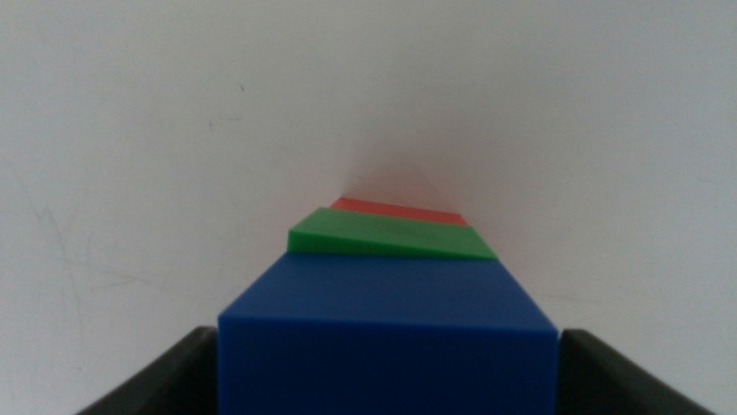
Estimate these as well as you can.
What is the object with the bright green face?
A green block
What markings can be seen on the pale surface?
It has faint scratches and a few small dark marks.
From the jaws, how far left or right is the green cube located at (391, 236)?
4 millimetres to the right
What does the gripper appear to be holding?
It appears to be holding a blue block between its dark fingers.
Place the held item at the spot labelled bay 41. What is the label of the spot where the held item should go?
Bay 41
